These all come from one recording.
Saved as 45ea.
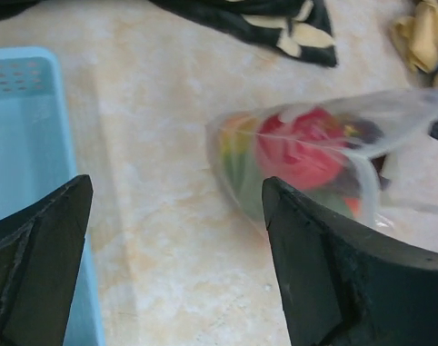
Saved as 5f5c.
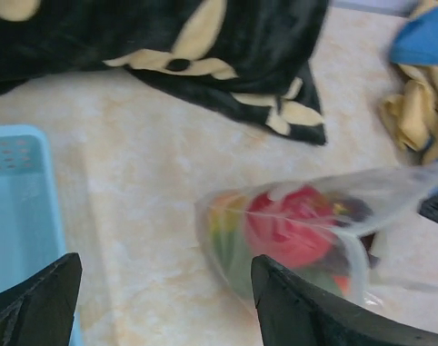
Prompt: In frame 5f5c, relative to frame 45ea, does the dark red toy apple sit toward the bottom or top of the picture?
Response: bottom

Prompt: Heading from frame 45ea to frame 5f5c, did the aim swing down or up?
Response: up

